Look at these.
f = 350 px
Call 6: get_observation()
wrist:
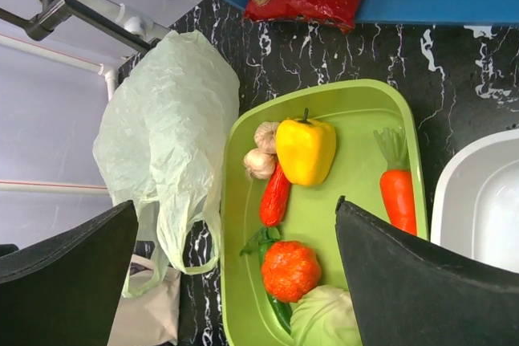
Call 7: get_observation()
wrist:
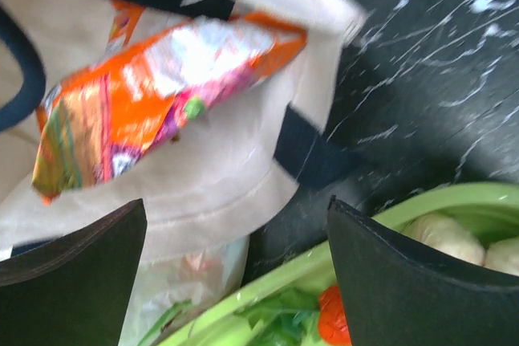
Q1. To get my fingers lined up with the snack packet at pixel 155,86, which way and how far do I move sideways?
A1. 1.4 in to the left.

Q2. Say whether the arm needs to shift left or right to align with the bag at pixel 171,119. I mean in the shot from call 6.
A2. Hmm, left.

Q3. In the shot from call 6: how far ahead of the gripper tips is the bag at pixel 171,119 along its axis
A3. 10.7 in more.

